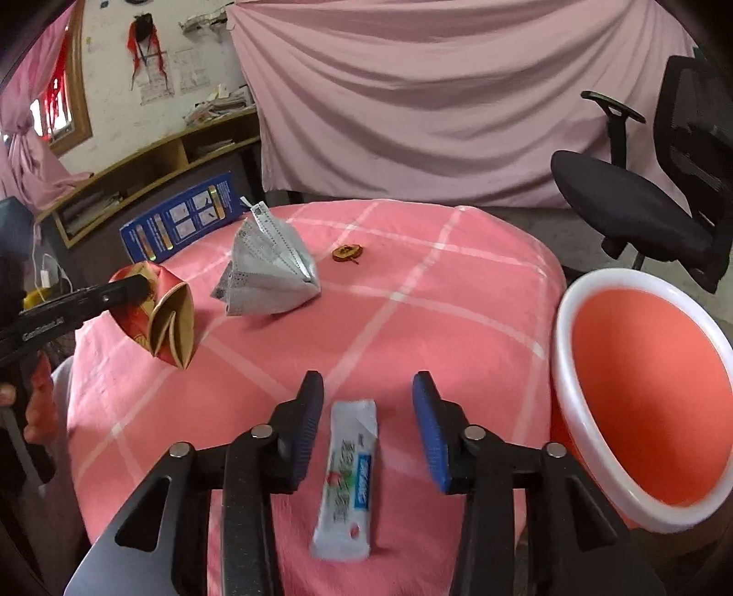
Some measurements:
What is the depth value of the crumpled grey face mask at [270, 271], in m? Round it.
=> 0.18m
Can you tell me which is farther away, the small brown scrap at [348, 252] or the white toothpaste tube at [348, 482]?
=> the small brown scrap
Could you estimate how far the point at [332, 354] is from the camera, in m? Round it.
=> 0.16m
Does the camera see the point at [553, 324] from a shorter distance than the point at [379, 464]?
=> no
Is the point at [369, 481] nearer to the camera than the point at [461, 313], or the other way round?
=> the point at [369, 481]
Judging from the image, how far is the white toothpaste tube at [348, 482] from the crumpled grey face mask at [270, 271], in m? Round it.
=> 0.13m
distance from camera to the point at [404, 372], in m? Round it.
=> 0.15m
